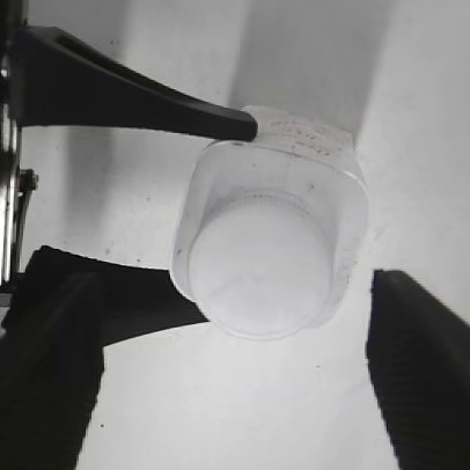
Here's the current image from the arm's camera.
By how much should the gripper move forward to bring its tips level with the cap seen at (256, 266)?
a) 2.1 cm
b) 4.3 cm
=> a
how much left or right till im lined up with the cap seen at (256, 266)
(in cm)
=> Right: 0.5 cm
